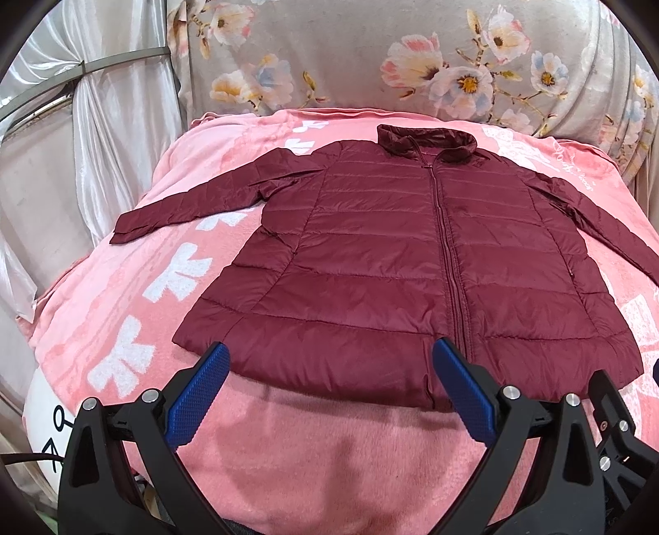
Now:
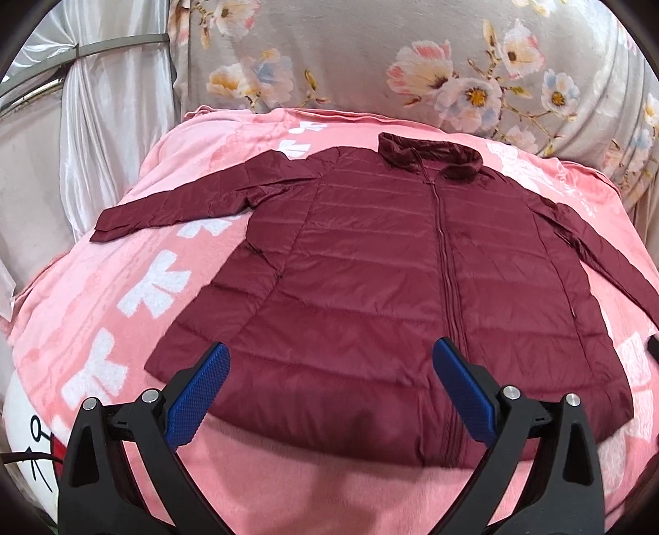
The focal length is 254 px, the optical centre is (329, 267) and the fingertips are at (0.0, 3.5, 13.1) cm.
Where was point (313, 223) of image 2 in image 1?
[322, 208]
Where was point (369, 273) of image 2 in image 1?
[373, 243]
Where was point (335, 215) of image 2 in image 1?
[341, 200]
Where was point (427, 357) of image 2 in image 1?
[429, 307]
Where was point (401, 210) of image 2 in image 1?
[401, 191]
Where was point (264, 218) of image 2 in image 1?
[277, 207]
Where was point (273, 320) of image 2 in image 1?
[291, 287]
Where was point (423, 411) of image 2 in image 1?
[428, 354]
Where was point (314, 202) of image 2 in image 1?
[321, 190]
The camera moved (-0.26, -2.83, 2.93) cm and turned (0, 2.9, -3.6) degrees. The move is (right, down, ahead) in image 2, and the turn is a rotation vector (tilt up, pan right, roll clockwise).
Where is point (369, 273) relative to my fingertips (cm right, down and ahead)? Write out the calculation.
Same point in image 1: (373, 243)
Lens distortion: small
Without the rotation = (373, 243) rotated by (0, -2.9, 3.6) degrees = (361, 246)
Disparity in y = 246 - 273 = -27 px
Pixels from centre = 246 - 267 = -21 px
Depth = (focal length * move down - pixels from centre * move ahead) / disparity = (254 * (-2.83) - (-21) * 2.93) / (-27) = (-718.82 - (-61.53)) / (-27) = -657.29 / (-27) = 24.3 cm
Right of the camera = (x - centre x) * depth / focal length = (369 - 329) * 24.3 / 254 = 3.8 cm
Down from the camera = (y - centre y) * depth / focal length = (273 - 267) * 24.3 / 254 = 0.6 cm
From the fingertips = (right, down, depth) - fingertips = (3.8, 0.6, 24.3) - (0.0, 3.5, 13.1) = (3.8, -2.9, 11.2) cm
Between the fingers? no
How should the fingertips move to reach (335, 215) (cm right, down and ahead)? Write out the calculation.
Same point in image 1: (341, 200)
Lens distortion: too large to triangulate
Depth ~ 32.6 cm
Right of the camera = (x - centre x) * depth / focal length = (335 - 329) * 32.6 / 254 = 0.8 cm
Down from the camera = (y - centre y) * depth / focal length = (215 - 267) * 32.6 / 254 = -6.7 cm
From the fingertips = (right, down, depth) - fingertips = (0.8, -6.7, 32.6) - (0.0, 3.5, 13.1) = (0.8, -10.2, 19.5) cm
Between the fingers? no
